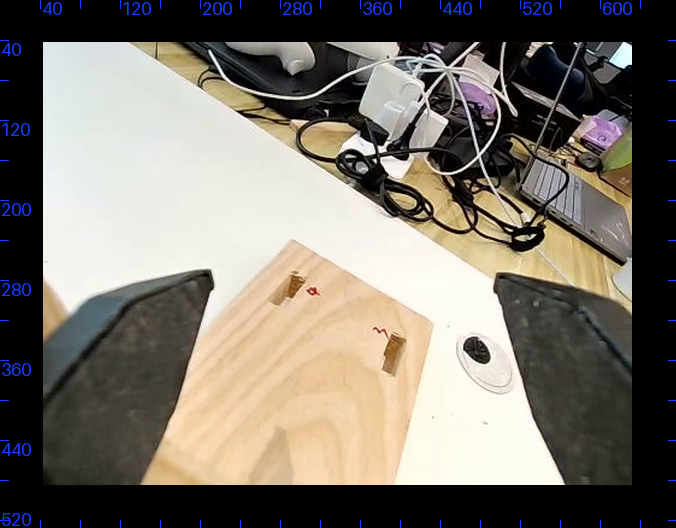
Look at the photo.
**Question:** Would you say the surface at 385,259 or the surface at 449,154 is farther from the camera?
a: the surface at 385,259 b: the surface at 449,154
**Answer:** b: the surface at 449,154

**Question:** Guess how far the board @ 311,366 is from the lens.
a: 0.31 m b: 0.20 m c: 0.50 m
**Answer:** b: 0.20 m

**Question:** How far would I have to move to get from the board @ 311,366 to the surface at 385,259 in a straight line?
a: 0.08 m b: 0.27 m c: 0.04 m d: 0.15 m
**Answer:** d: 0.15 m

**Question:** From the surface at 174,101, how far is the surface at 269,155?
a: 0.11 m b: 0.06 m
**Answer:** a: 0.11 m

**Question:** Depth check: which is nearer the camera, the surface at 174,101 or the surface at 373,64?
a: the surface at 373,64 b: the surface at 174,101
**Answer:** b: the surface at 174,101

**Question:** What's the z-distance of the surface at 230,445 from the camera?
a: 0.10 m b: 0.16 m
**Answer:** b: 0.16 m

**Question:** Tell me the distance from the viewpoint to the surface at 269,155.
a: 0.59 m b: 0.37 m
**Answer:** b: 0.37 m

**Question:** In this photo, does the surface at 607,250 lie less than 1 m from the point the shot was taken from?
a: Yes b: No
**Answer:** a: Yes

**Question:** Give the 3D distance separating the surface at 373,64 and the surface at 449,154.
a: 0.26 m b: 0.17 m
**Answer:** b: 0.17 m

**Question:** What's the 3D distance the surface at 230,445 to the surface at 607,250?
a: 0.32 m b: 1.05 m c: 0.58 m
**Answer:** c: 0.58 m

